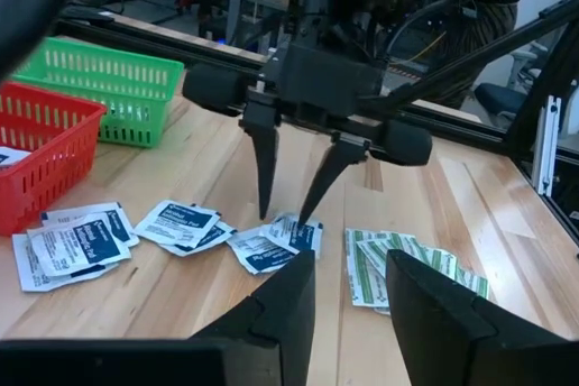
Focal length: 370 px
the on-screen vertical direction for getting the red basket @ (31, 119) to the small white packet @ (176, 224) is down
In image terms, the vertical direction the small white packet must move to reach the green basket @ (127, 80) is up.
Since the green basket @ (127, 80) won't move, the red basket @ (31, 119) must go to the right in the image to meet it.
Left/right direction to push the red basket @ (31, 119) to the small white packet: right.
